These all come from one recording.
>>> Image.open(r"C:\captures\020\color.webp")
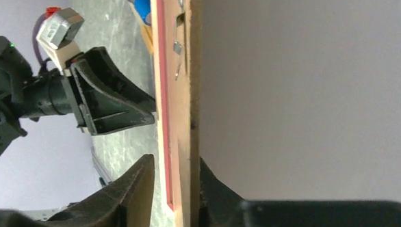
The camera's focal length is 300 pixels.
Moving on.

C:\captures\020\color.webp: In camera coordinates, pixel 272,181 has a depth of 26.9 cm.
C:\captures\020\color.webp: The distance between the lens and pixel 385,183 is 18.5 cm.
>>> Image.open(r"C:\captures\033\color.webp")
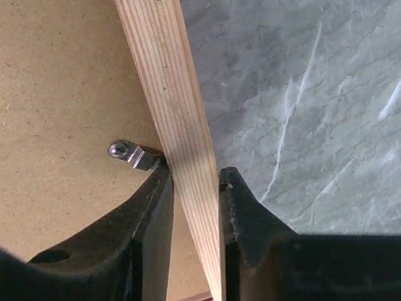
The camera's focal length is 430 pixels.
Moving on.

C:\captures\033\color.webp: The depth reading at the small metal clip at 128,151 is 15.5 cm.
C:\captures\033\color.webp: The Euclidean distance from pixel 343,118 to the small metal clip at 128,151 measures 8.7 cm.
